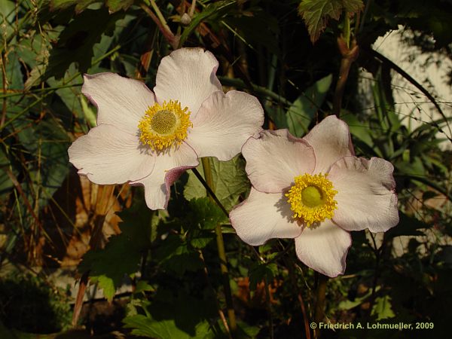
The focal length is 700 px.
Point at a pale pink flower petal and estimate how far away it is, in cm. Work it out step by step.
Location: (110, 156)
Edge pixels: (69, 148), (153, 164)
Span in pixels = sqrt((153 - 69)^2 + (164 - 148)^2) = 86 px
True span ≈ 3.1 cm
Depth = focal length * true span / span in pixels = 700 * 3.1 / 86 = 25.2 cm
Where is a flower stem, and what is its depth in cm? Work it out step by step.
Location: (221, 252)
Edge pixels: (206, 157), (233, 335)
Span in pixels = sqrt((233 - 206)^2 + (335 - 157)^2) = 180 px
True span ≈ 7.0 cm
Depth = focal length * true span / span in pixels = 700 * 7.0 / 180 = 27.2 cm
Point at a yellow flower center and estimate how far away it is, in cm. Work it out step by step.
Location: (164, 125)
Edge pixels: (141, 142), (187, 108)
Span in pixels = sqrt((187 - 141)^2 + (142 - 108)^2) = 57 px
True span ≈ 2.1 cm
Depth = focal length * true span / span in pixels = 700 * 2.1 / 57 = 25.8 cm
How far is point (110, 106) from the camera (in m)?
0.261
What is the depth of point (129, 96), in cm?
26.3
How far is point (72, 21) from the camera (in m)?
0.277
